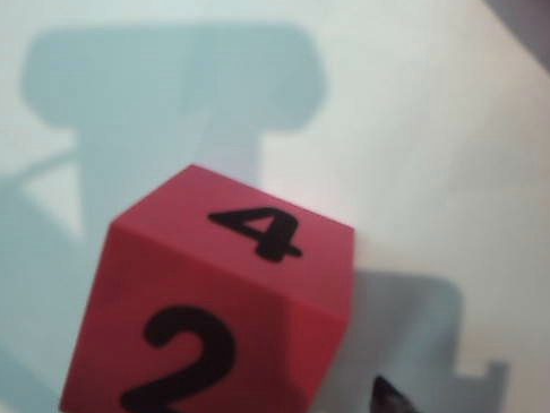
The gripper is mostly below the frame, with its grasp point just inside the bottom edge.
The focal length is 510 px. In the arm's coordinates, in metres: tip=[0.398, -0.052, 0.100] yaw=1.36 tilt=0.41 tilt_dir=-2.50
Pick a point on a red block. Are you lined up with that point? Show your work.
Red block: pixel (207, 313)
Going straight down, the gripper lands at: (194, 362)
Error right in the picture ≈ 0.003 m
Error up in the picture ≈ 0.012 m
Picture right, in the arm's axes = (cos(yaw), sin(yaw)) = (cos(1.36), sin(1.36)) = (0.209, 0.978)
Picture up, in the arm's axes = (-sin(yaw), cos(yaw)) = (-0.978, 0.209)
Move = error right × picture right + error up × picture up = 0.003 × (0.209, 0.978) + 0.012 × (-0.978, 0.209) = (-0.011, 0.005) m
Goal = tip + move = (0.398, -0.052) + (-0.011, 0.005) = (0.387, -0.047) m
Distance to move = √((-0.011)² + 0.005²) = 0.012 m
Lined up (within 0.02 m)? 0.012 < 0.02, so yes
